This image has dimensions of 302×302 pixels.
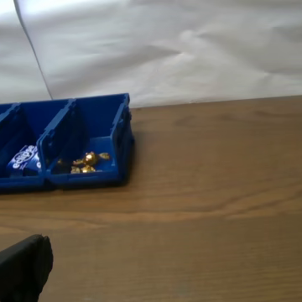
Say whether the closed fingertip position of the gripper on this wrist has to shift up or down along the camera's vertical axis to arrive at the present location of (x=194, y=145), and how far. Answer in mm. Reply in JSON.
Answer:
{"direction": "up", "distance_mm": 41}

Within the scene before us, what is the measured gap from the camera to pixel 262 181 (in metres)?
0.37

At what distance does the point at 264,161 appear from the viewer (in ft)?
1.32

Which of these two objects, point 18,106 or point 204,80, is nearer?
point 18,106

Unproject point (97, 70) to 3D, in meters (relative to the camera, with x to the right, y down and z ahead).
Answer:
(-0.107, -0.165, 0.583)

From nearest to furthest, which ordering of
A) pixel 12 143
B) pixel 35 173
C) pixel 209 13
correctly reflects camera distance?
pixel 35 173 < pixel 12 143 < pixel 209 13

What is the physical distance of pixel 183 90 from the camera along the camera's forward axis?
0.59 metres

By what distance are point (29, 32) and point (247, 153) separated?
46.5 cm

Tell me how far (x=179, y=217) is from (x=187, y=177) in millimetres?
79

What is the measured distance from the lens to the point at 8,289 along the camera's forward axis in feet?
0.26

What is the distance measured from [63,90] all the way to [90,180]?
0.30 m

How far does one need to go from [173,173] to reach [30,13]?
0.40m

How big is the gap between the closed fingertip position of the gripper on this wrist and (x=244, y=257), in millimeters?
210

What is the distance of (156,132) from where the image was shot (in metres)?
0.53

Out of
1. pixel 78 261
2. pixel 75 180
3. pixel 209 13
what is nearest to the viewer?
pixel 78 261

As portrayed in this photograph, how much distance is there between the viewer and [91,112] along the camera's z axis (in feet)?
1.64

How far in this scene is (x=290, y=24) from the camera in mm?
499

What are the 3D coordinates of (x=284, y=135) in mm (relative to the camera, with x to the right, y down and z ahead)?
(233, -27, 455)

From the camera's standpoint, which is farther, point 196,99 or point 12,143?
point 196,99

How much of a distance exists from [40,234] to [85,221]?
2.08 inches

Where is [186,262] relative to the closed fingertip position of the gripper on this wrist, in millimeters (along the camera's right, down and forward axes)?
(26, 84, 182)

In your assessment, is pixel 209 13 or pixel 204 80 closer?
pixel 209 13

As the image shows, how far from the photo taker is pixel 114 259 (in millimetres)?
299

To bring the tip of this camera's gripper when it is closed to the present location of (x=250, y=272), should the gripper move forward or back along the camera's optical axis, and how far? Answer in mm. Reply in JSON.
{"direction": "forward", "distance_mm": 160}

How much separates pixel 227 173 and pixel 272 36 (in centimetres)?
31.4

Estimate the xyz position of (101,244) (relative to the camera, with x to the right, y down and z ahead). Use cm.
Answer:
(-5.5, 10.6, 31.9)

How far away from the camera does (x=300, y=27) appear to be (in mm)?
500
